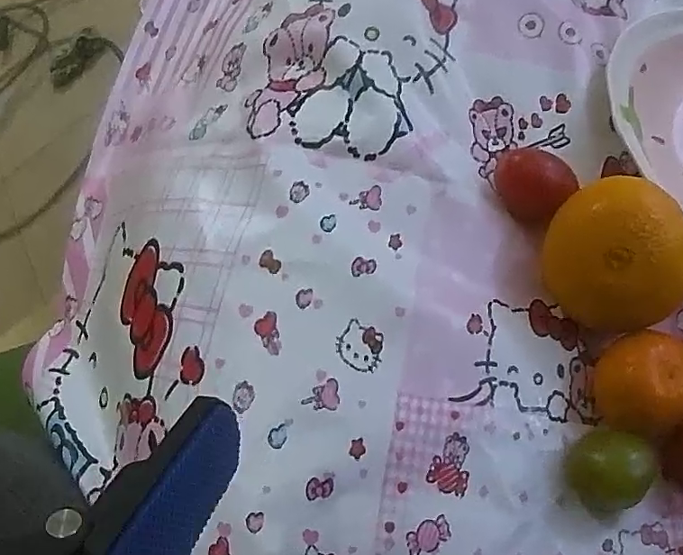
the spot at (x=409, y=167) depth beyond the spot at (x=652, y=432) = 2 in.
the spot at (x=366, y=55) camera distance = 10 in.
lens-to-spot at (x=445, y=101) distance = 10 in.
